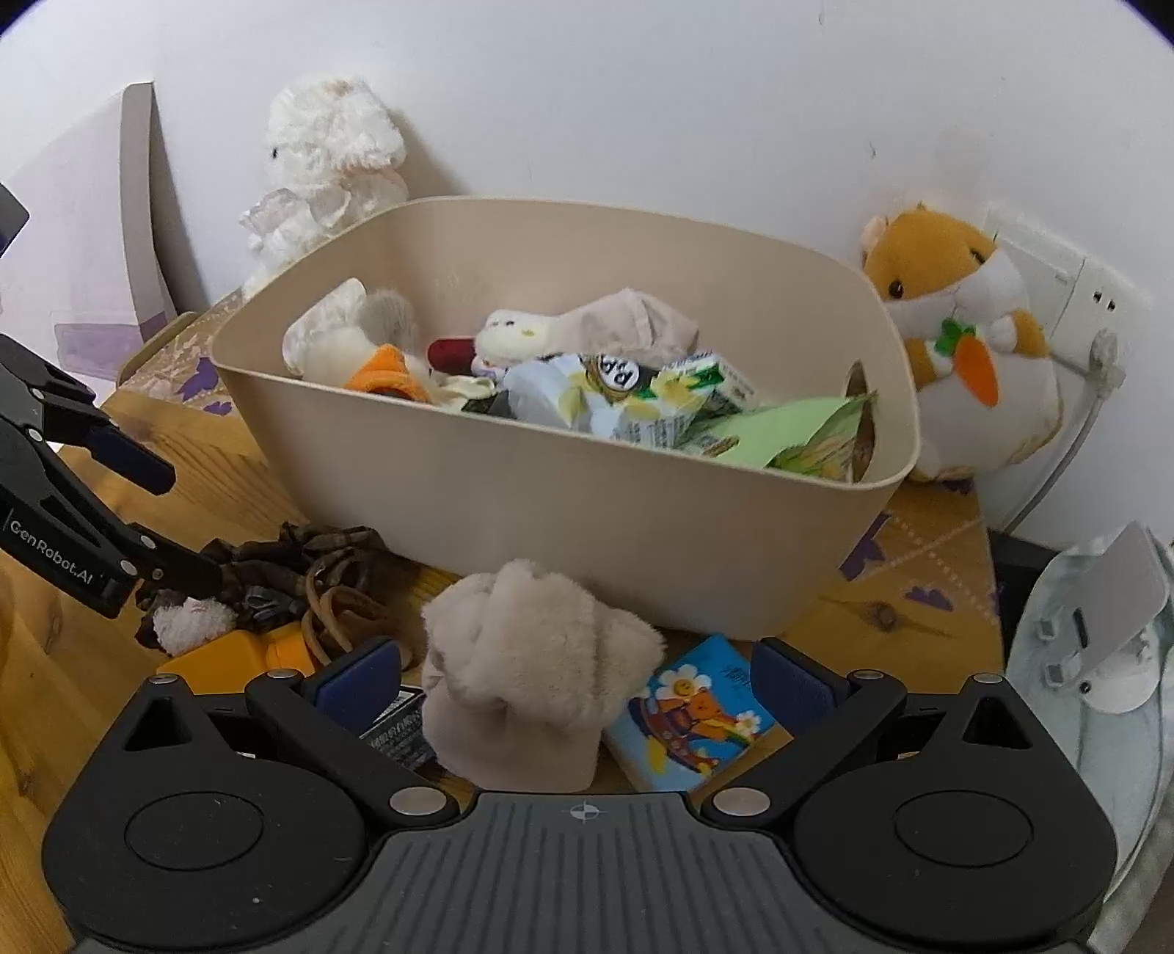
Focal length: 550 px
the beige plush @ (x=529, y=661) width across - 0.060 meters
the small picture book vs the beige plush @ (x=529, y=661) nearer camera - the beige plush
deeper of the brown camouflage pouch and the beige bin - the brown camouflage pouch
the orange hamster plush @ (x=962, y=331) depth from viewpoint - 0.235 meters
